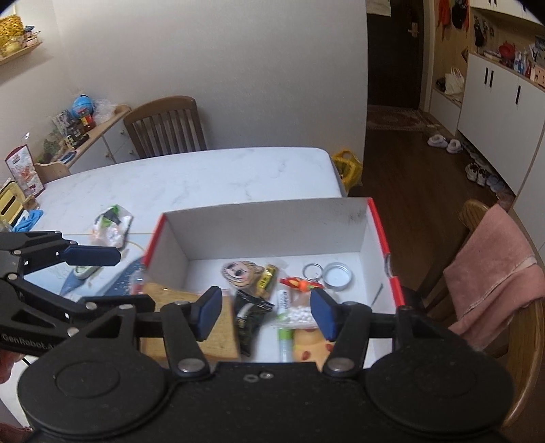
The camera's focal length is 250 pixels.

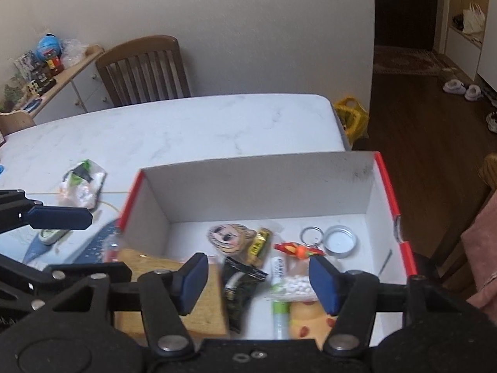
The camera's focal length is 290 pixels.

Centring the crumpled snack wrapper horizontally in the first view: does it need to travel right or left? right
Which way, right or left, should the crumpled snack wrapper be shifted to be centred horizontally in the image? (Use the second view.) right
